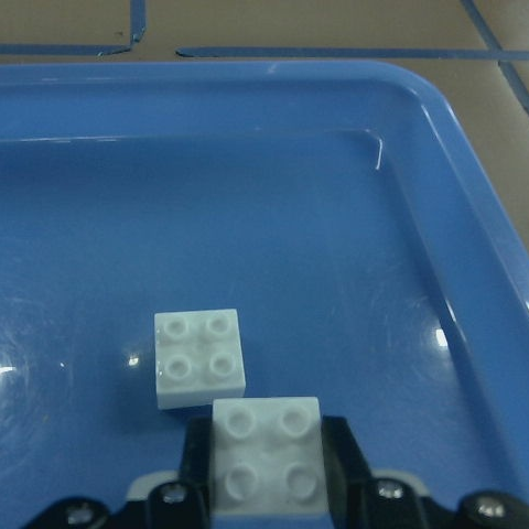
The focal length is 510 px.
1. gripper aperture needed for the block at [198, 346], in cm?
Best guess: 3.1cm.
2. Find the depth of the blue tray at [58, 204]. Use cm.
It's 24.4cm away.
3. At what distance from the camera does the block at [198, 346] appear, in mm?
About 188mm from the camera.
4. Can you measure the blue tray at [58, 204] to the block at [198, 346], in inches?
It's about 4.2in.
